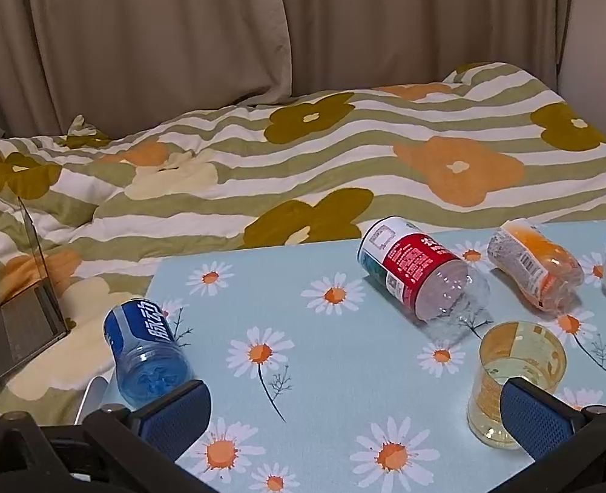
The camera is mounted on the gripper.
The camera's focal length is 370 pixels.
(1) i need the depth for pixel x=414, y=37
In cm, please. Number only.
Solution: 131.9
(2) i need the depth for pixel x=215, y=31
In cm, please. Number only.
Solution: 128.8
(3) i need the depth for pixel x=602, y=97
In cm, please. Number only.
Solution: 98.6
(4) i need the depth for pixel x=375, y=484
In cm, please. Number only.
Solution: 24.6
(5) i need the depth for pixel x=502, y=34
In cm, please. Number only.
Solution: 125.1
